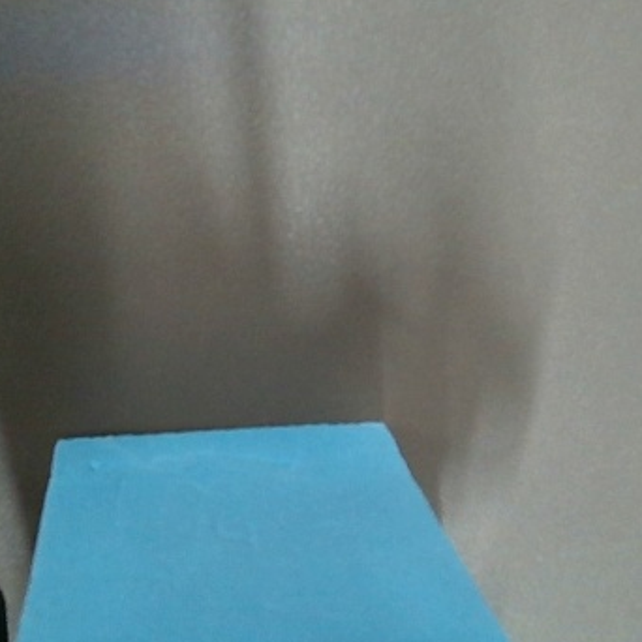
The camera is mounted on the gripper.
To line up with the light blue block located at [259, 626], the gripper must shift right.
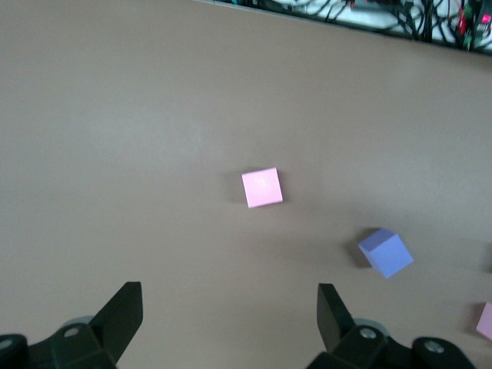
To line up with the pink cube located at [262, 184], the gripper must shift right.
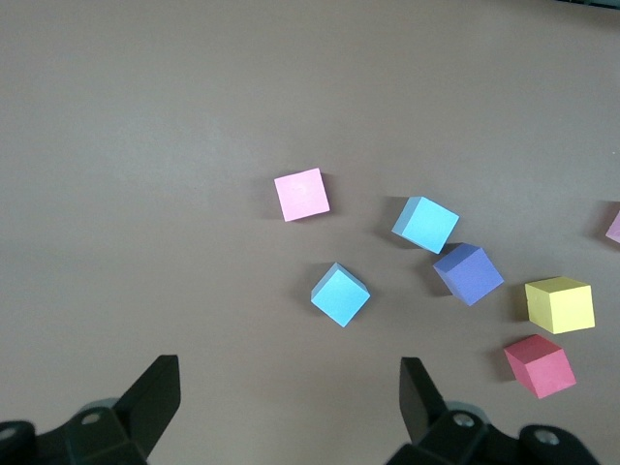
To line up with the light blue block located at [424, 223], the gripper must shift right.
